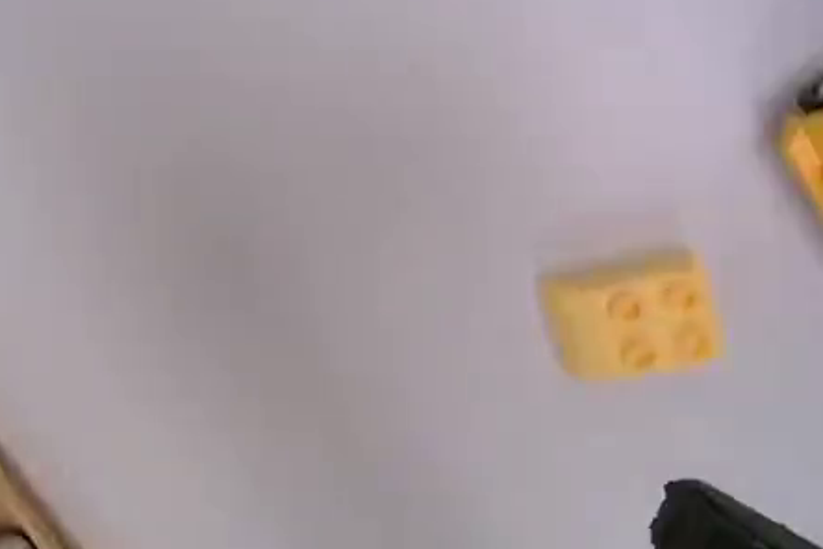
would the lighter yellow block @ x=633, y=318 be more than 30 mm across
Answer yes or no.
Yes
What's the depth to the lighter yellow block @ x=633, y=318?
22.5 cm
